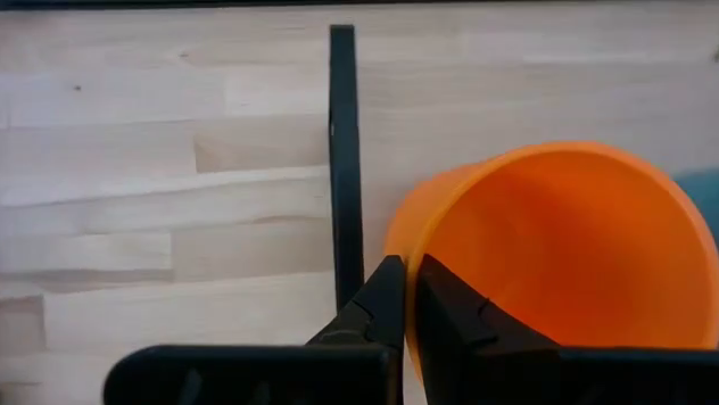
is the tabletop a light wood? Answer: Yes, light wood.
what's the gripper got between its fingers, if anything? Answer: The rim of an orange cup.
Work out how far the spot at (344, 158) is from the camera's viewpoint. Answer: 0.153 meters
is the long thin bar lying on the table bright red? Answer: No, the bar on the table is black or very dark.
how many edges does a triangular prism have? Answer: Nine.
